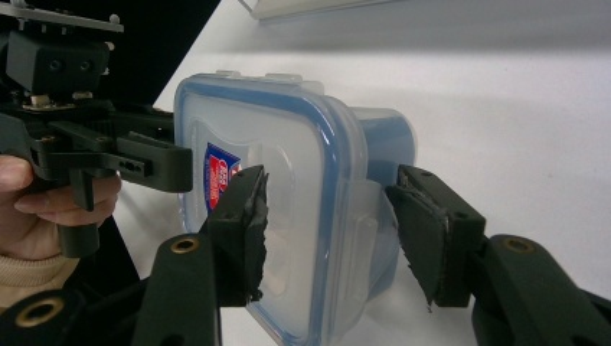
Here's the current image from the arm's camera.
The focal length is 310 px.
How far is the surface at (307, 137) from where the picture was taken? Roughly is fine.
about 3 in

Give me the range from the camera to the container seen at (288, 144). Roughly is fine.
about 3 in

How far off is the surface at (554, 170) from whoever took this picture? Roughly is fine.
about 5 in

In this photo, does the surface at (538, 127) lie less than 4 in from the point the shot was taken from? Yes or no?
no

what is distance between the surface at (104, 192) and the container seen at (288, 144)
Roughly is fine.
about 7 in

